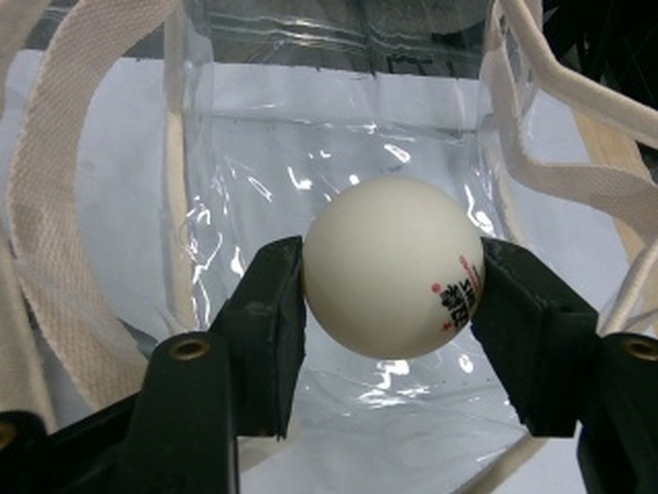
[request] Next, the distance between the white ping-pong ball @ (393, 268) and the spot at pixel (589, 91). No need to be exact. Reply in plain English.
[reply] The Euclidean distance from the white ping-pong ball @ (393, 268) to the spot at pixel (589, 91) measures 12 cm.
[request] Tell me how far it is between the spot at pixel (260, 147) and the spot at pixel (79, 274). No need to be exact. Reply in plain English.
[reply] The actual distance between the spot at pixel (260, 147) and the spot at pixel (79, 274) is close to 20 cm.
[request] What is the range offset of the spot at pixel (79, 274) behind the white ping-pong ball @ (393, 268)? No need to be exact. Reply in plain English.
[reply] The extra depth of the spot at pixel (79, 274) over the white ping-pong ball @ (393, 268) is 6 cm.
[request] Do you think the spot at pixel (260, 147) or the spot at pixel (89, 21) is closer to the camera? Reply in plain English.
[reply] Weighing the spot at pixel (260, 147) against the spot at pixel (89, 21) for camera distance, the nearer is the spot at pixel (89, 21).
[request] Tell me the distance from the camera to the spot at pixel (110, 157). No need to be exact. Reply in plain English.
[reply] The spot at pixel (110, 157) is at a depth of 28 cm.
[request] Figure out whether the spot at pixel (589, 91) or the spot at pixel (593, 54) is nearer the camera. Reply in plain English.
[reply] For the spot at pixel (593, 54) versus the spot at pixel (589, 91), closer to the camera is the spot at pixel (589, 91).
[request] Between the spot at pixel (593, 54) and the spot at pixel (15, 367), what's the distance? No need to be exact. Reply in plain English.
[reply] The 3D distance between the spot at pixel (593, 54) and the spot at pixel (15, 367) comes to 146 cm.
